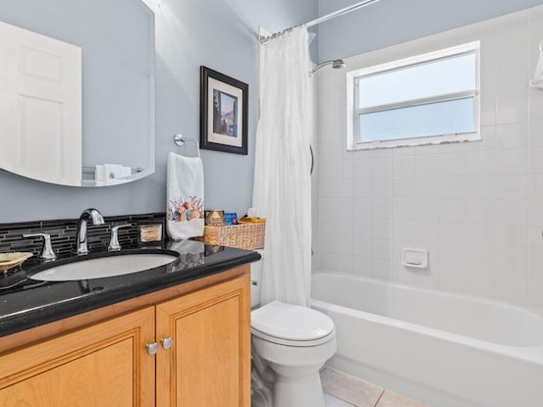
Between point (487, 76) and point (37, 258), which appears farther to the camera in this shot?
point (487, 76)

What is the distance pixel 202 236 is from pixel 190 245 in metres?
0.29

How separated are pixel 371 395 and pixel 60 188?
1.83m

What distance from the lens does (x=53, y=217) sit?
1.19 meters

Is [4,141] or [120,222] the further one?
[120,222]

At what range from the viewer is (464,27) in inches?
84.3

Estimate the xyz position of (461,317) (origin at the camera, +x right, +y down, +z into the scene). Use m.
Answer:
(1.26, 0.76, 2.12)

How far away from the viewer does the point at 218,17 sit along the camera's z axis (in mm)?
1841

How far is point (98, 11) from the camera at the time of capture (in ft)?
4.34

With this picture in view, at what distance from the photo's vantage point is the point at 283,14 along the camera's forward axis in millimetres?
2368

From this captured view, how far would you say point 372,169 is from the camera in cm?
253

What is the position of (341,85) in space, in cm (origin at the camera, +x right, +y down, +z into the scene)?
(58, -99, 268)

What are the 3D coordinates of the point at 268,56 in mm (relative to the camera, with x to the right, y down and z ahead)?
(-17, -892, 1942)

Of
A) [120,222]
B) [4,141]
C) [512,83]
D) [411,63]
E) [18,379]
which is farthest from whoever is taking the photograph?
[411,63]

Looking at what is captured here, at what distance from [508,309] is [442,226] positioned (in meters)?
0.62

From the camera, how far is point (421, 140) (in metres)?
2.34

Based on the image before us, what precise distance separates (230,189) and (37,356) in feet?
4.53

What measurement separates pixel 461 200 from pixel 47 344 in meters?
2.34

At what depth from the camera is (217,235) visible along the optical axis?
5.29 ft

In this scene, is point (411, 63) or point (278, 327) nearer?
point (278, 327)

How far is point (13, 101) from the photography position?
1.09 m

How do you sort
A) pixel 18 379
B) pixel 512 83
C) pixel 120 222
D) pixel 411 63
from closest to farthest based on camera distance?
pixel 18 379 < pixel 120 222 < pixel 512 83 < pixel 411 63

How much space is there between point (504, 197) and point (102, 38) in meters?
2.39
